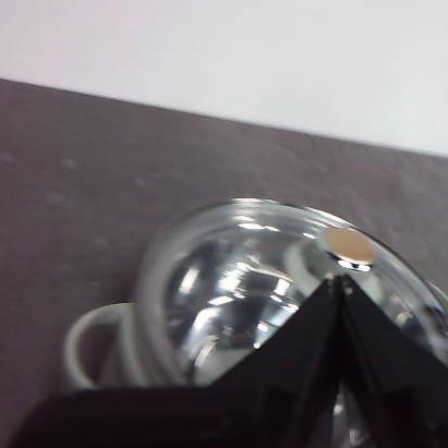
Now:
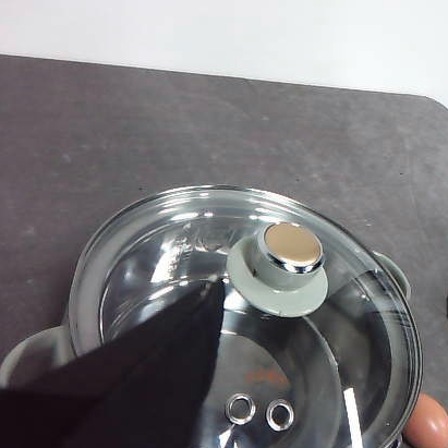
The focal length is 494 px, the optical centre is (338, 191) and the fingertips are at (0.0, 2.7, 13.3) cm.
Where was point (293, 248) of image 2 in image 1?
[350, 249]
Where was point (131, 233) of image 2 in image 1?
[199, 232]
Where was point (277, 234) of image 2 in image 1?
[335, 236]
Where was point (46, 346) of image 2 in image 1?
[112, 320]
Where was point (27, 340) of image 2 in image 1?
[95, 312]
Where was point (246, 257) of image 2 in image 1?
[304, 259]
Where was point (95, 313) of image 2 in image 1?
[160, 296]
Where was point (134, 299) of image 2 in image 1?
[195, 299]
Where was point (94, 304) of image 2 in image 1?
[161, 286]
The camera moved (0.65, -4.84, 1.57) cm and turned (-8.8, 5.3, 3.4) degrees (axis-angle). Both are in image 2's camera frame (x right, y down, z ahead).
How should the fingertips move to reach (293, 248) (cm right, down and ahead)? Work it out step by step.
Match in image 1: (350, 249)
Lens distortion: small
Corrected for the turn = (350, 249) rotated by (8.8, -5.3, -3.4) degrees = (305, 173)
Disparity in y = 173 − 248 = -75 px
Pixels from centre = 173 − 191 = -18 px
Depth = (focal length × move down − pixels from centre × move ahead) ÷ disparity = (494 × (-4.84) − (-18) × 1.57) ÷ (-75) = (-2390.96 − (-28.26)) ÷ (-75) = -2362.7 ÷ (-75) = 31.5 cm
Right of the camera = (x − centre x) × depth ÷ focal length = (293 − 338) × 31.5 ÷ 494 = -2.9 cm
Down from the camera = (y − centre y) × depth ÷ focal length = (248 − 191) × 31.5 ÷ 494 = 3.6 cm
From the fingertips = (right, down, depth) − fingertips = (-2.9, 3.6, 31.5) − (0.0, 2.7, 13.3) = (-2.9, 0.9, 18.2) cm
Between the fingers? no
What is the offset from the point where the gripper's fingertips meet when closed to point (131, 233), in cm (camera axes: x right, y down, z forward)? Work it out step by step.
Match in image 1: (199, 232)
Lens distortion: small
Corrected for the turn = (199, 232) rotated by (8.8, -5.3, -3.4) degrees = (149, 166)
Disparity in y = 166 − 233 = -67 px
Pixels from centre = 166 − 191 = -25 px
Depth = (focal length × move down − pixels from centre × move ahead) ÷ disparity = (494 × (-4.84) − (-25) × 1.57) ÷ (-67) = (-2390.96 − (-39.25)) ÷ (-67) = -2351.71 ÷ (-67) = 35.1 cm
Right of the camera = (x − centre x) × depth ÷ focal length = (131 − 338) × 35.1 ÷ 494 = -14.7 cm
Down from the camera = (y − centre y) × depth ÷ focal length = (233 − 191) × 35.1 ÷ 494 = 3.0 cm
From the fingertips = (right, down, depth) − fingertips = (-14.7, 3.0, 35.1) − (0.0, 2.7, 13.3) = (-14.7, 0.3, 21.8) cm
Between the fingers? no
